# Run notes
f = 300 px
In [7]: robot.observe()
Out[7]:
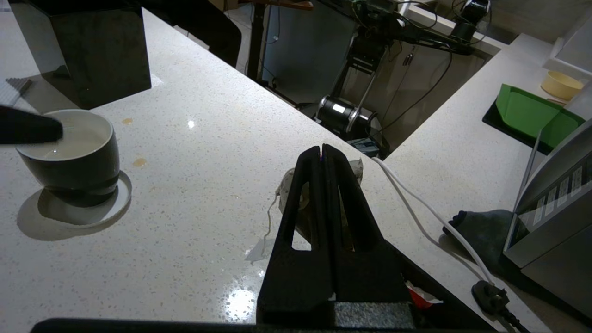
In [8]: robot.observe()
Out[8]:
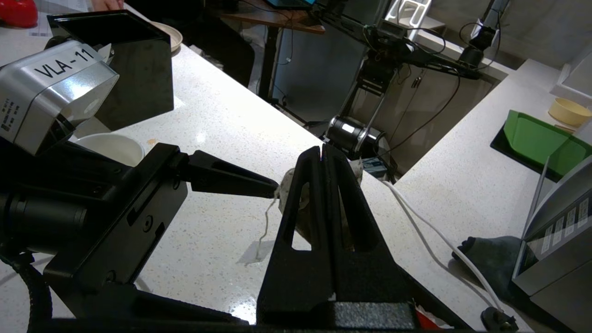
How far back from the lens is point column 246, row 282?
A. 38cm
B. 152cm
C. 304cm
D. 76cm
A
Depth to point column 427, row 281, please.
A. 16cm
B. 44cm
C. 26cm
B
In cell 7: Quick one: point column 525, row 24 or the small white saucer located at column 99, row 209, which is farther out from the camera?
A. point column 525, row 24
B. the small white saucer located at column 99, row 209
A
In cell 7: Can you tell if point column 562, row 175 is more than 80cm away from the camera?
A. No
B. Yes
A
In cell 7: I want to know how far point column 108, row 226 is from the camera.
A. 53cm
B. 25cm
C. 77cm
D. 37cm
D
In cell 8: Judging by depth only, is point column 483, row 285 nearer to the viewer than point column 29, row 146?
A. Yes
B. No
B
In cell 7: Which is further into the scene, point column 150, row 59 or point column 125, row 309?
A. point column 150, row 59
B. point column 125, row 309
A
